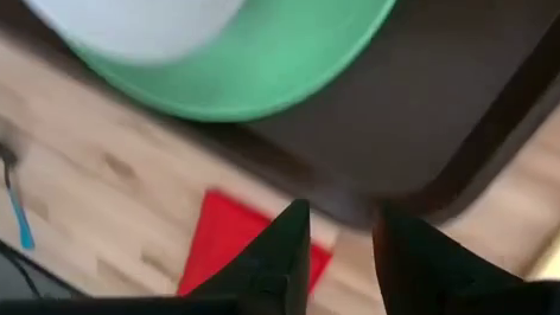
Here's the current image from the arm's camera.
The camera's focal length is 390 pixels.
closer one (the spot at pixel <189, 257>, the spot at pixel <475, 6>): the spot at pixel <475, 6>
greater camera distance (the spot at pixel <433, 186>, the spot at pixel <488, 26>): the spot at pixel <433, 186>
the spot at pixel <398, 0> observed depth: 0.194 m
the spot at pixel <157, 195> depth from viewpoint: 0.348 m
